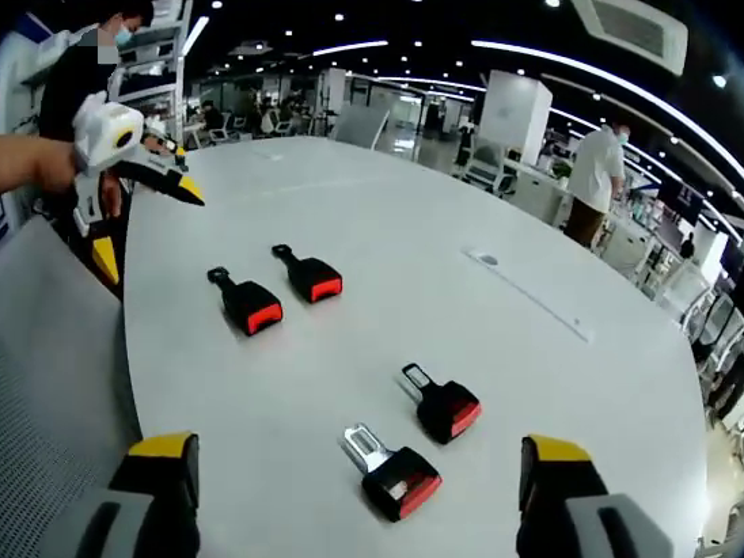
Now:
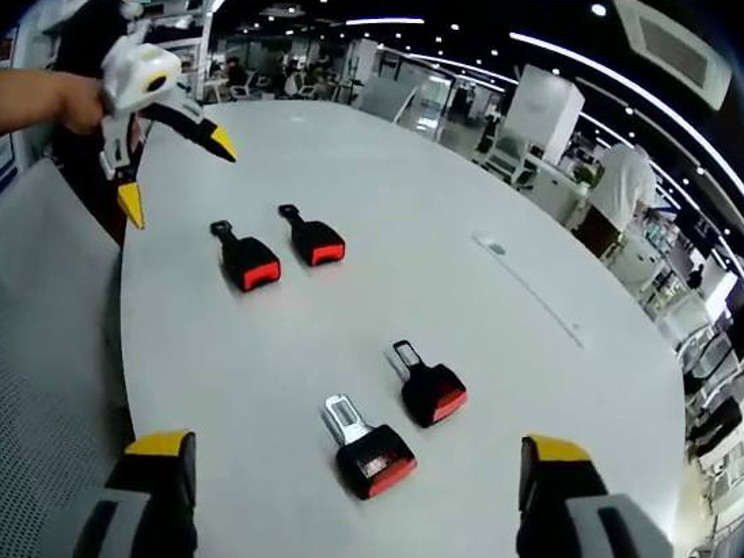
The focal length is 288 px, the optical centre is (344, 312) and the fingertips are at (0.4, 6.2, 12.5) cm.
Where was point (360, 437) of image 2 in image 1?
[382, 463]
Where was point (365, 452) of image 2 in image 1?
[390, 476]
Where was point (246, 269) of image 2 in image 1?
[249, 313]
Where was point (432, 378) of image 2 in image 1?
[444, 395]
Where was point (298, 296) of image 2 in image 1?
[302, 334]
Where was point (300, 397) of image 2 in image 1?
[317, 431]
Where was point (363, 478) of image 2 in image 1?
[391, 501]
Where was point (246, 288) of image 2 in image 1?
[251, 332]
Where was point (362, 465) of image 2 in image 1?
[389, 489]
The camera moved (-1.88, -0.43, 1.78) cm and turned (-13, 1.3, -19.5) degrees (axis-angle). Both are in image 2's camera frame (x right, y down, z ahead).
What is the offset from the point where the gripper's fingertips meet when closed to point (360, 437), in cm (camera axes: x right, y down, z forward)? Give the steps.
In image 1: (382, 463)
Lens distortion: too large to triangulate
Depth: about 20.8 cm
Right of the camera: about 1.2 cm
Down from the camera: about 9.7 cm
Offset = (right, down, depth) - fingertips = (1.2, 9.7, 20.8) - (0.4, 6.2, 12.5) = (0.8, 3.5, 8.3) cm
If I closed now, would that point be between the fingertips? no
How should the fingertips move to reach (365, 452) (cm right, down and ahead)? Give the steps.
In image 1: (390, 476)
Lens distortion: too large to triangulate
Depth: about 19.4 cm
Right of the camera: about 1.5 cm
Down from the camera: about 10.3 cm
Offset = (right, down, depth) - fingertips = (1.5, 10.3, 19.4) - (0.4, 6.2, 12.5) = (1.1, 4.1, 6.9) cm
If I closed now, would that point be between the fingertips? no
